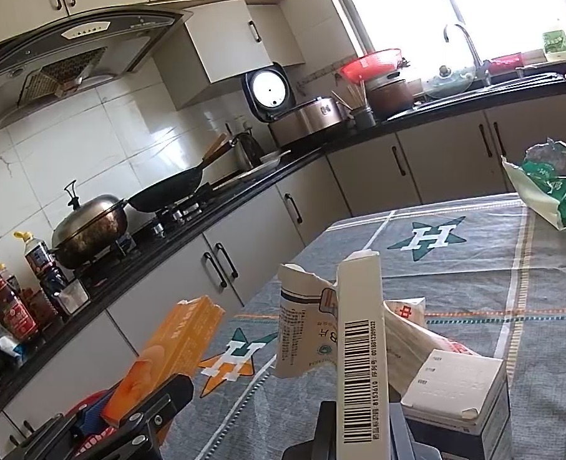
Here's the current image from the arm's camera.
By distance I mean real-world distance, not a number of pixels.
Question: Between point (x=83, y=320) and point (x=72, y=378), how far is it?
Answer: around 0.5 feet

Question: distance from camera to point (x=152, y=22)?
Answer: around 4.1 feet

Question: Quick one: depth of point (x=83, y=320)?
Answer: around 2.9 feet

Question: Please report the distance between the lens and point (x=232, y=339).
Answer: around 1.4 feet

